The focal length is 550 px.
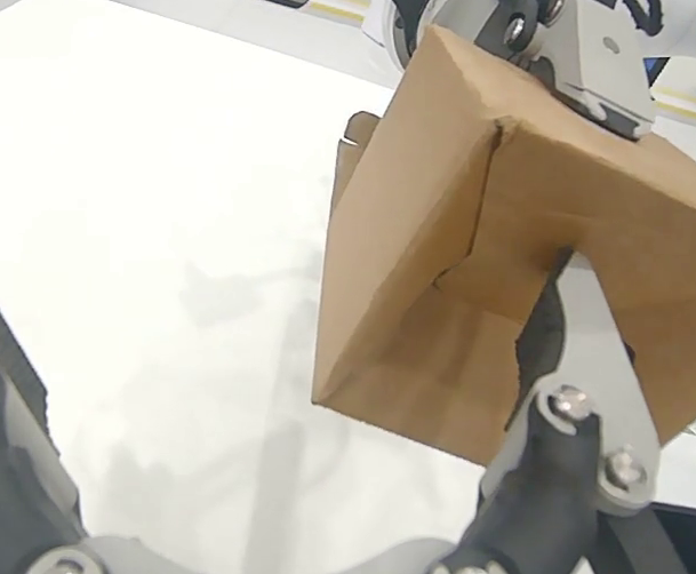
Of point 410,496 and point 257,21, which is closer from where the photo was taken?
point 410,496

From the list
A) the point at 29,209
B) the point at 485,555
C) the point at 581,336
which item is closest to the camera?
the point at 485,555

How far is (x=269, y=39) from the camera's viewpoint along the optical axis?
2317mm

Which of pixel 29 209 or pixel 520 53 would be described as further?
pixel 29 209

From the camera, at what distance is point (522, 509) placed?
74mm

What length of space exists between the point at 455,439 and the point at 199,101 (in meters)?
0.468

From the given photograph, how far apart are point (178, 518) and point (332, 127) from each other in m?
0.424

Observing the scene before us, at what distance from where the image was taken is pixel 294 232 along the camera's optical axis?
1.390 feet

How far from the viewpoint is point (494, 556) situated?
0.068 m

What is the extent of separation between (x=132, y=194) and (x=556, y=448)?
37.3cm

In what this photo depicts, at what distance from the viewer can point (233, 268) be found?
0.374 meters

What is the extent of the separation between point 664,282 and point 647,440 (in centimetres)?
4.4

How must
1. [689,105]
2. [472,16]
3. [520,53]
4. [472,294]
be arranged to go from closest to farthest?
[472,294], [520,53], [472,16], [689,105]

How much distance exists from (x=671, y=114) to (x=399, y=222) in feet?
12.141

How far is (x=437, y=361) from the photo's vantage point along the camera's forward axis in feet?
0.450

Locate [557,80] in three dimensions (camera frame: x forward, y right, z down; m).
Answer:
(0.141, 0.053, -0.053)

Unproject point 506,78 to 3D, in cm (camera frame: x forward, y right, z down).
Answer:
(13.1, 3.8, -5.0)

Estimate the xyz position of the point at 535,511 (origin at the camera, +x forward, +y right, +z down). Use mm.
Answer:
(73, 23, 28)

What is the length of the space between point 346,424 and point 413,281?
21.4 centimetres

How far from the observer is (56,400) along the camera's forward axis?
0.866 ft

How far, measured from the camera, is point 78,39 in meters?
0.532

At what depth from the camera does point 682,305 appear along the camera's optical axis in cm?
12.4

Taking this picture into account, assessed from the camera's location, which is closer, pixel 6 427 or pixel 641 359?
pixel 6 427
